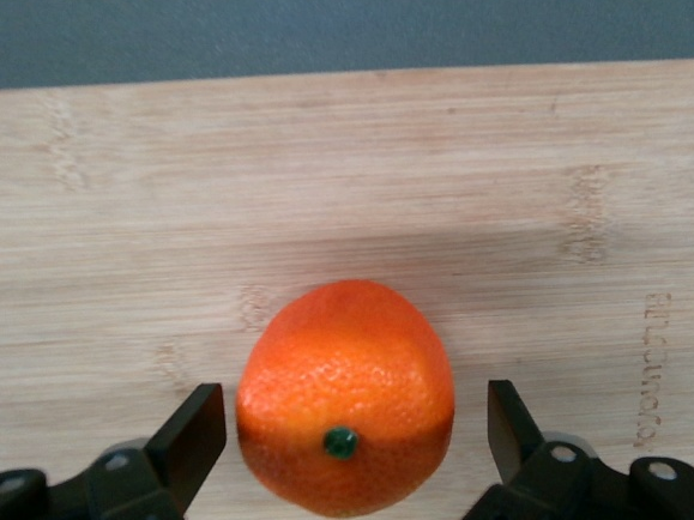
> How far the fingers are from the orange at (345, 398) in centimeters?
approximately 4.8 cm
